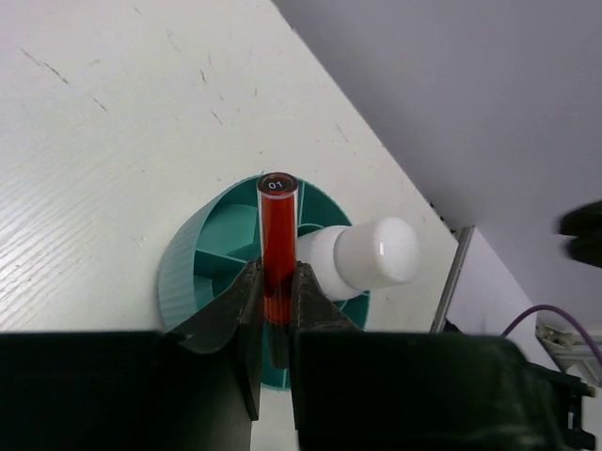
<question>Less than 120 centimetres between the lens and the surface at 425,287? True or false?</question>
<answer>True</answer>
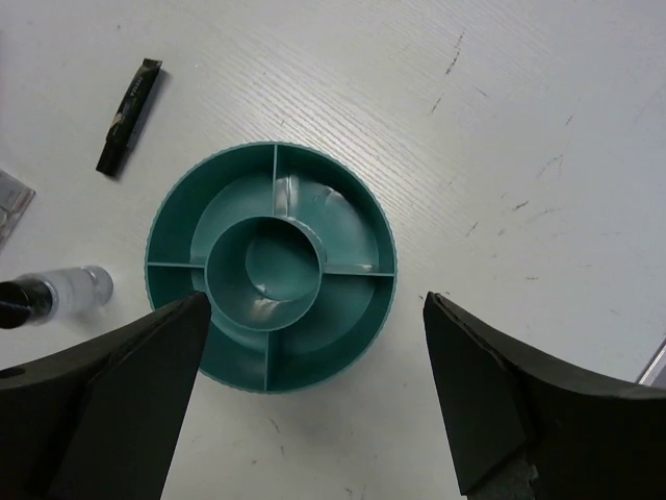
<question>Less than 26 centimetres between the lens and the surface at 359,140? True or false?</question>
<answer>False</answer>
